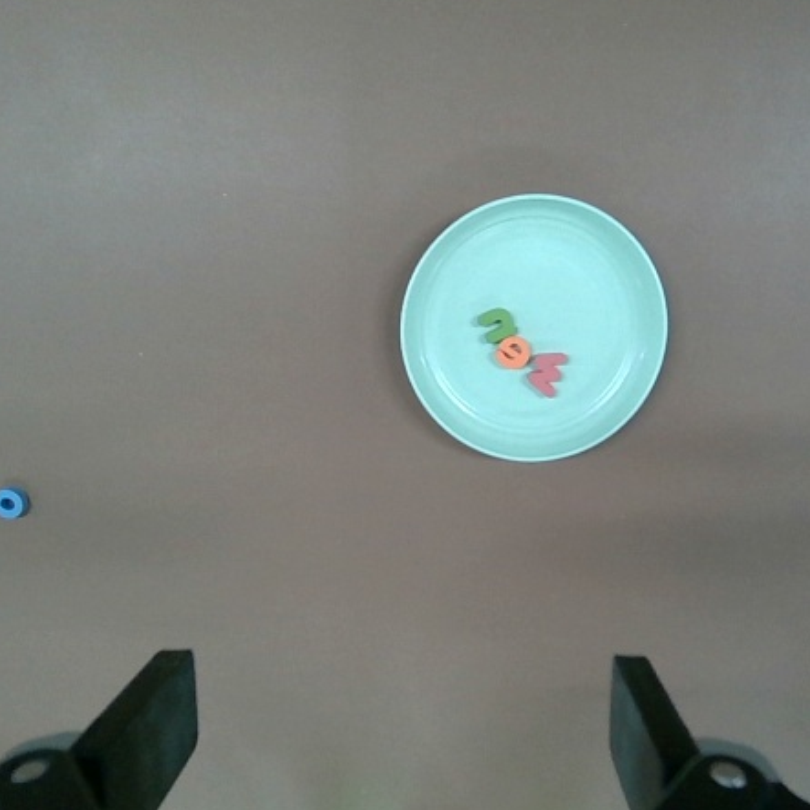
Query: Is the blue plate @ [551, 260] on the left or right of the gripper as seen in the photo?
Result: Right
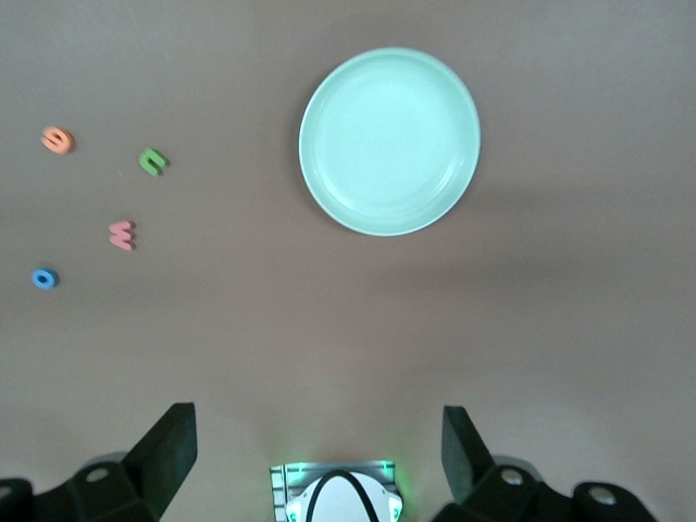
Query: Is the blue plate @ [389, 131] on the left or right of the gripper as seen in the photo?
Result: Right
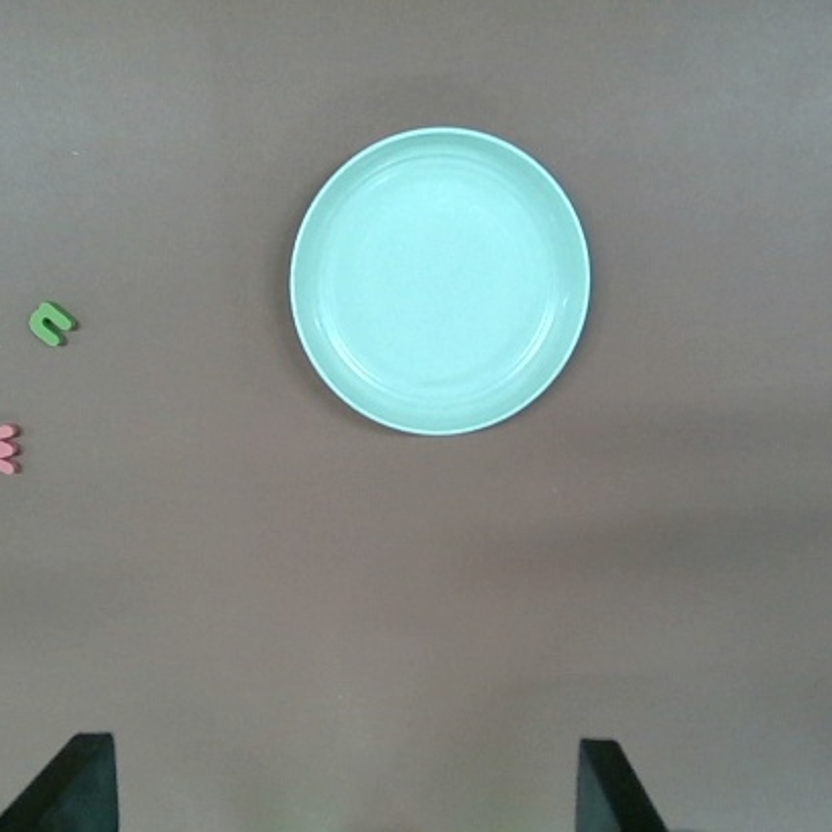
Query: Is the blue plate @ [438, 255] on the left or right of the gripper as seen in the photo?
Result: Right
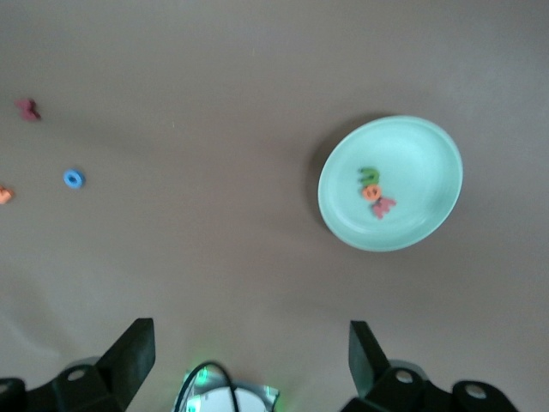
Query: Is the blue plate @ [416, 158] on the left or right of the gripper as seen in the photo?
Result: Right
